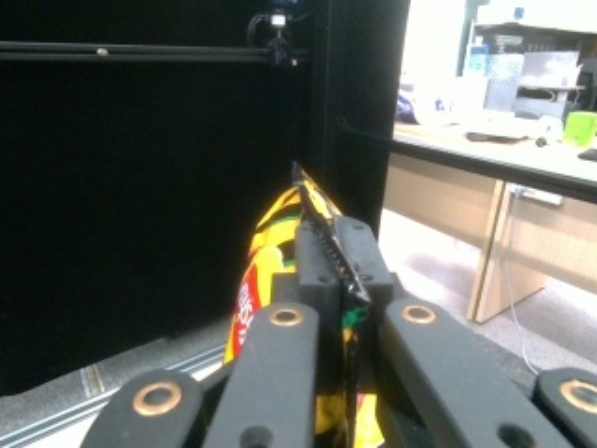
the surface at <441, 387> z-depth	5.4 cm
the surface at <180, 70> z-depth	116.3 cm
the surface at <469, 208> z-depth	166.3 cm
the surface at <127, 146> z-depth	114.8 cm
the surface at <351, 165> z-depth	139.4 cm
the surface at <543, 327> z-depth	173.4 cm
